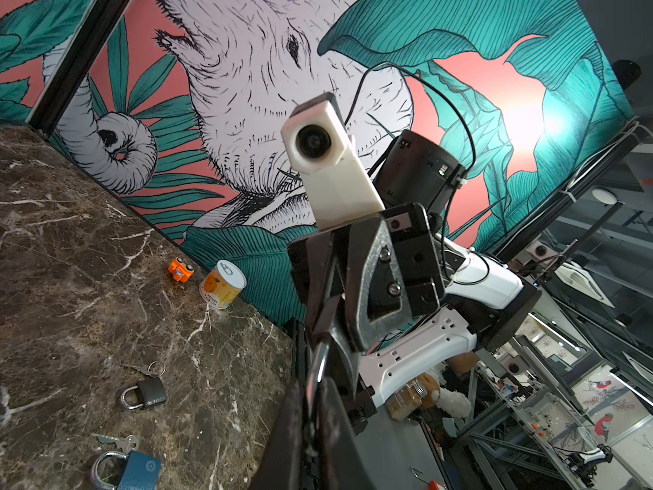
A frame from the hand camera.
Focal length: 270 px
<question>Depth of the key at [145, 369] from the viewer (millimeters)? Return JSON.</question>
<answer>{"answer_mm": 358}</answer>
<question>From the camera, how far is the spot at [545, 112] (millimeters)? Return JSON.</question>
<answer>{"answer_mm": 669}</answer>
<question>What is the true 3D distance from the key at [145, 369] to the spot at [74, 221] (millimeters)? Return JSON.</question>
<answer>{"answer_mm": 274}</answer>
